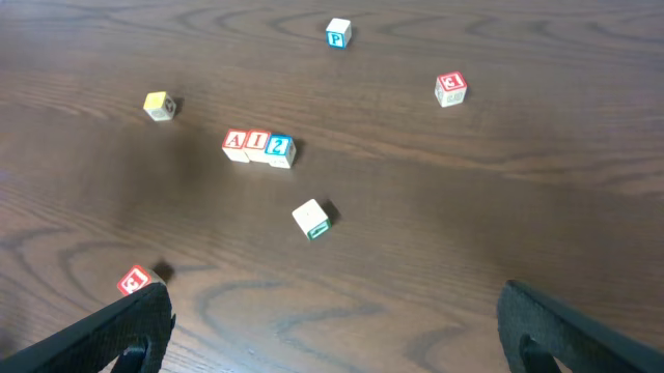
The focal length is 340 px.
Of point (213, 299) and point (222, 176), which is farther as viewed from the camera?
point (222, 176)

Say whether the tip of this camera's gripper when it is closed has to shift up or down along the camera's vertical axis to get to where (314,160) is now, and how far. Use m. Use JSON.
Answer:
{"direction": "up", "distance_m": 0.067}

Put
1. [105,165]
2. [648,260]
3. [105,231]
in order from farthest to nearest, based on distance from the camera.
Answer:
1. [105,165]
2. [105,231]
3. [648,260]

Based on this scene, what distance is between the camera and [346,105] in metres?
0.482

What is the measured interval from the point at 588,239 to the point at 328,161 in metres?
0.301

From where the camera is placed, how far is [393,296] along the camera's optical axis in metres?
0.351

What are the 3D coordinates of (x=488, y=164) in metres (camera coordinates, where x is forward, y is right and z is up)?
(0.407, 0.193, 0.025)

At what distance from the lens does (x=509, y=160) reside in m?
0.404

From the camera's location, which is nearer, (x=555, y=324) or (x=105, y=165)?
(x=555, y=324)

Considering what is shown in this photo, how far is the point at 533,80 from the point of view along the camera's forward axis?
456mm

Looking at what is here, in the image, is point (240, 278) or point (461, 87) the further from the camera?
point (461, 87)

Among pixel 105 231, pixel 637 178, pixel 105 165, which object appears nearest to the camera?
pixel 637 178

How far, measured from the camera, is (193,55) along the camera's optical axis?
0.585 meters

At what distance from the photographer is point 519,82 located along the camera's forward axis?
457 mm

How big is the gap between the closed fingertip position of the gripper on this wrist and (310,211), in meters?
0.284

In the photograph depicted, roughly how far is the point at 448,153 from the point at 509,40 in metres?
0.225

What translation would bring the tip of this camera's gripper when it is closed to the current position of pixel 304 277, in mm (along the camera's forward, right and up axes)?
(280, -27, -68)

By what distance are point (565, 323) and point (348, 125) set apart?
16.16 inches

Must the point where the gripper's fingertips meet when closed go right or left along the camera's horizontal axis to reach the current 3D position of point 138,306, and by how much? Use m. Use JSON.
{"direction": "left", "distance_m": 0.046}

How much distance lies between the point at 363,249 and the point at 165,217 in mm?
261

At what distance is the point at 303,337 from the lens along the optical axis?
0.345 meters

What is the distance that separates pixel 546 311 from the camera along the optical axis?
74 millimetres

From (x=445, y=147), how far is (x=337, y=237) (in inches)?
7.02

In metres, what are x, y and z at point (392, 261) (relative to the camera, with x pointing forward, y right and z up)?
(0.368, 0.070, -0.084)

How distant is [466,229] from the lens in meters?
0.373

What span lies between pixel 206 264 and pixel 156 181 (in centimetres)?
15.4

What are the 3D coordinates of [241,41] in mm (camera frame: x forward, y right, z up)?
(584, -153, 249)
